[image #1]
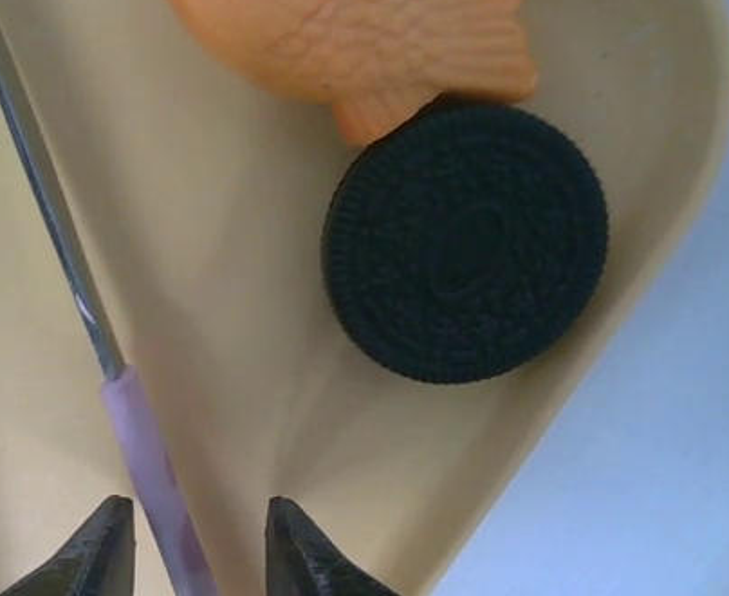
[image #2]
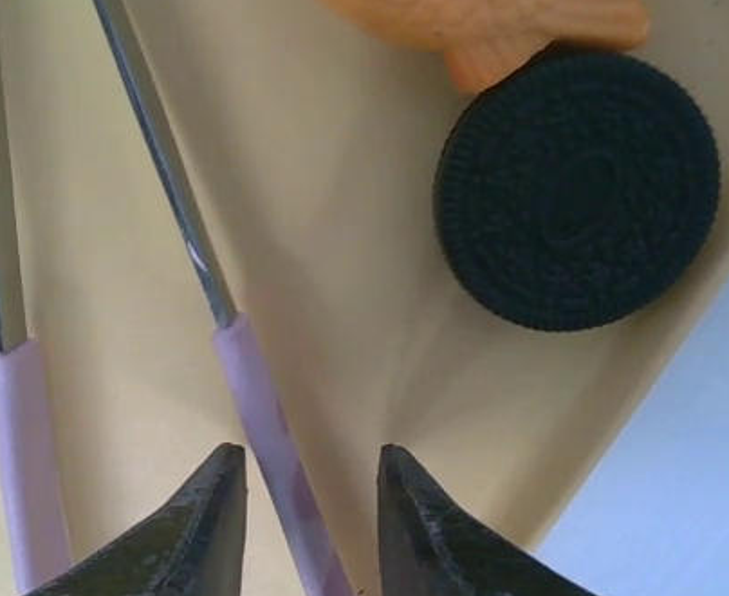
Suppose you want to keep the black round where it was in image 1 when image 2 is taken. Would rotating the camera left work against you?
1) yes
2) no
1)
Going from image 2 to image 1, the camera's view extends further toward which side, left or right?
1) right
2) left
1)
